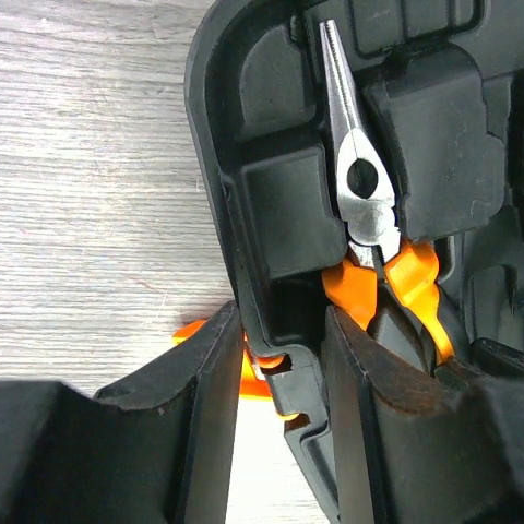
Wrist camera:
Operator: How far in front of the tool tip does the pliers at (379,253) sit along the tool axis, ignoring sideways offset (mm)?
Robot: 10 mm.
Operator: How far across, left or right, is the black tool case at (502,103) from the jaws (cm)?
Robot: Looks like 6.8 cm right.
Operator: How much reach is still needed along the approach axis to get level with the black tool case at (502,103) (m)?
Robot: The black tool case at (502,103): 0.040 m.
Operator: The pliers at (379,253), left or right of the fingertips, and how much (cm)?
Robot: Something like 3.1 cm right.
